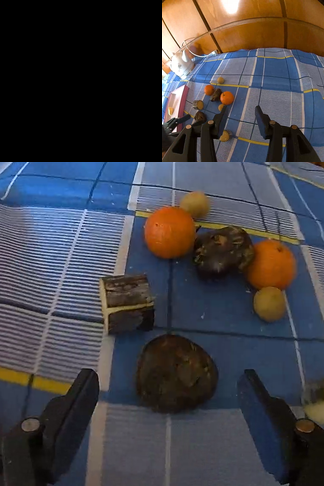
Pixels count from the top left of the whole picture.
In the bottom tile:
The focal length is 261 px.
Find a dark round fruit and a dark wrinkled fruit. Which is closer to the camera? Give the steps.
Dark round fruit: at (176, 373), depth ≈ 12.8 cm
Dark wrinkled fruit: at (223, 251), depth ≈ 17.6 cm
Depths: 12.8 < 17.6
Answer: dark round fruit
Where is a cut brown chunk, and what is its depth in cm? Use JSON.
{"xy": [127, 302], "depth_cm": 13.5}
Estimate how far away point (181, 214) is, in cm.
17.9
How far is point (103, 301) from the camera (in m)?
0.139
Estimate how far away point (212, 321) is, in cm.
17.5
